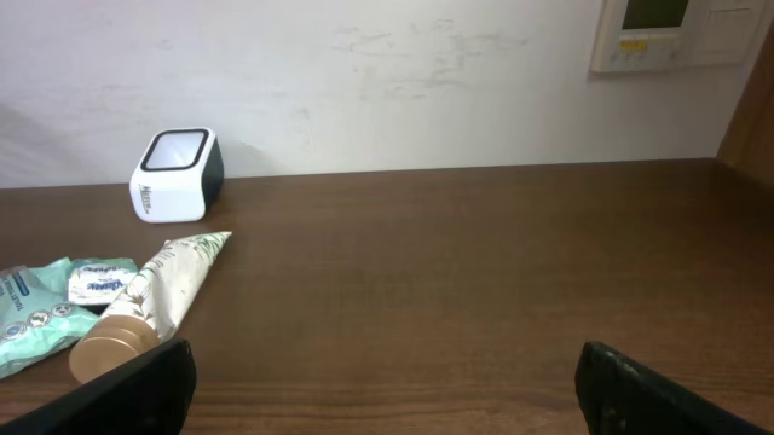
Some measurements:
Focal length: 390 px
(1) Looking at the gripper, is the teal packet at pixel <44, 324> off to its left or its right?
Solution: left
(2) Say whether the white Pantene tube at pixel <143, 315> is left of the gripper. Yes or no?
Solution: yes
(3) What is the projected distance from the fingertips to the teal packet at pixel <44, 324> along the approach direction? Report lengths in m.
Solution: 0.163 m
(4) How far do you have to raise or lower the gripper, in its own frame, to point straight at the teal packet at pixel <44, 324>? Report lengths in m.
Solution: down by 0.128 m
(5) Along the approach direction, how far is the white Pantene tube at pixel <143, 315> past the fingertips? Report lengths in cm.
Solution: 17.0 cm
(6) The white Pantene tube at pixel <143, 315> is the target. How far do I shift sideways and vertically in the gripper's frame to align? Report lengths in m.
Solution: left by 0.188 m and down by 0.125 m
